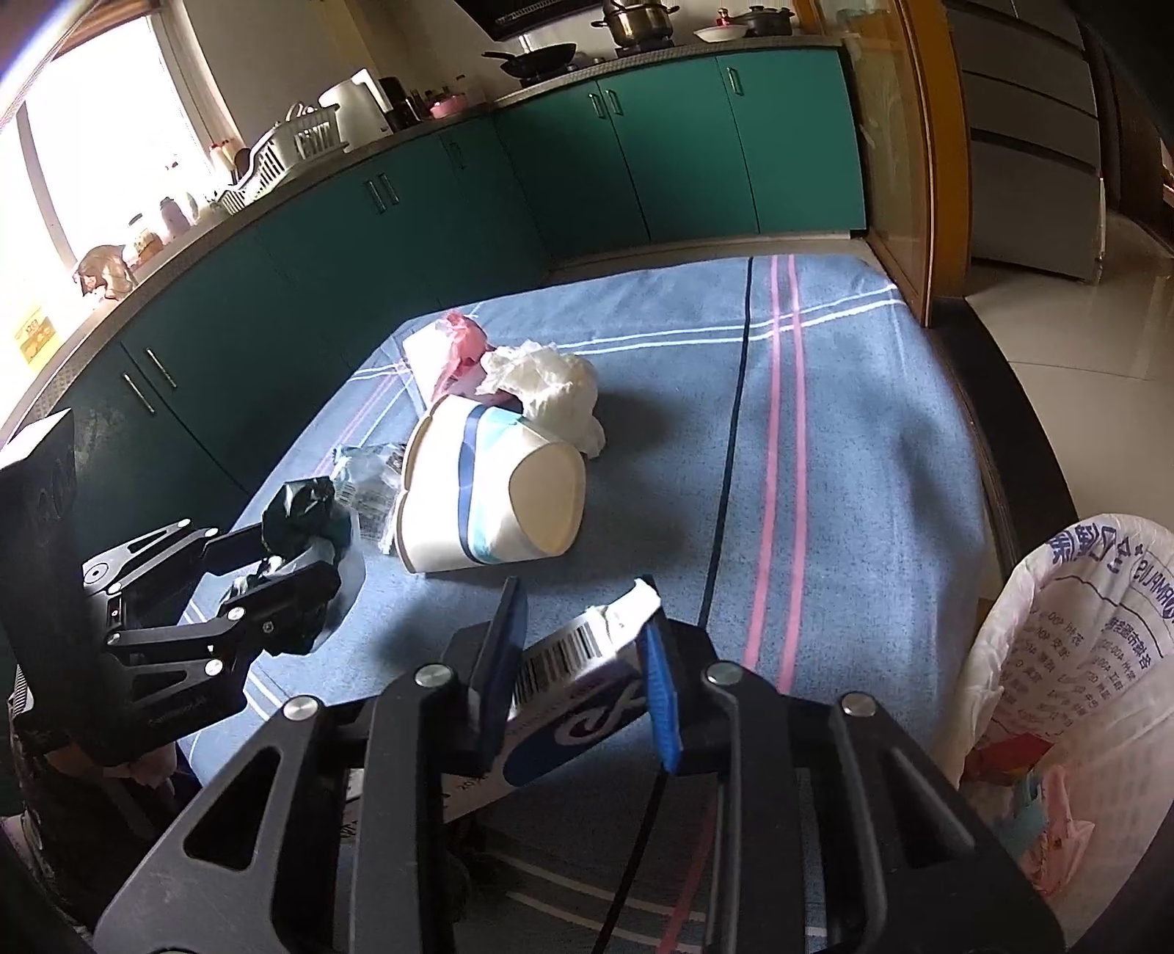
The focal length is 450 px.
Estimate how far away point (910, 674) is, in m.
0.112
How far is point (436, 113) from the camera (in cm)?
111.6
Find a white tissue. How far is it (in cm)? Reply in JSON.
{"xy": [556, 389], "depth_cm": 21.7}
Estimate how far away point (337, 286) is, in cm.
82.8
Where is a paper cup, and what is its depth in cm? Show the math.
Pixel: (491, 488)
Opposite edges: (478, 564), (507, 410)
Span in the image = √((507 - 478)² + (564 - 410)²) = 157 px
Actual span ≈ 6.8 cm
Depth = focal length × actual span / span in the image = 450 × 6.8 / 157 = 19.5 cm
